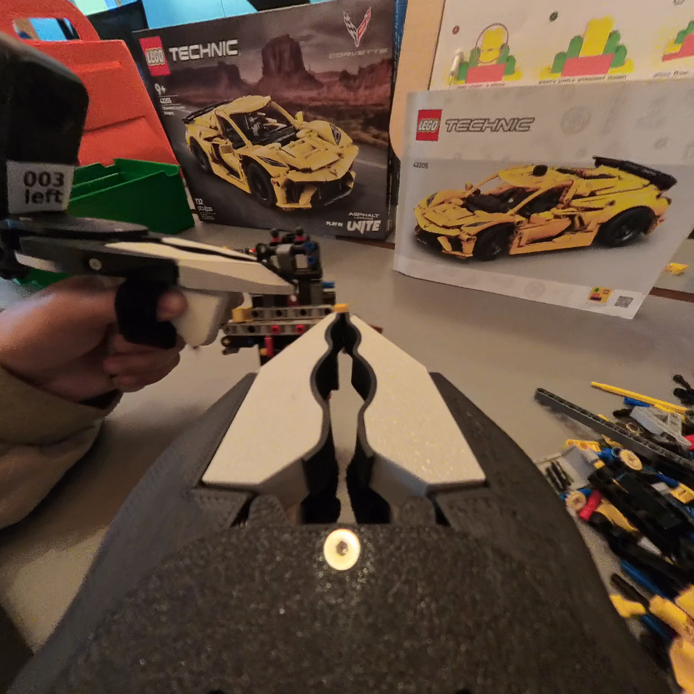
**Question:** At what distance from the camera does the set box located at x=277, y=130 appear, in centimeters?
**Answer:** 43

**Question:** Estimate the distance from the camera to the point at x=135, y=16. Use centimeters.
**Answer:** 99

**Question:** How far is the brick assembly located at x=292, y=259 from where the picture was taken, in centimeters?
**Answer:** 18

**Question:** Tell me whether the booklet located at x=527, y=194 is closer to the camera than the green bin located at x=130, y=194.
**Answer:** yes

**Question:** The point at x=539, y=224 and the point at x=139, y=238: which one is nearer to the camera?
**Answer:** point at x=139, y=238

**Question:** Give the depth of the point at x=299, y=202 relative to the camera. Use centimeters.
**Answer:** 49

